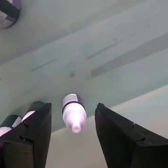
How far should you strafe to line up with the teal tray seen at (108, 42) in m? Answer: 0.030m to the right
Estimate how much forward motion is left before the fingertips draw even with the teal tray seen at (108, 42). (Unit: m) Answer: ~0.040m
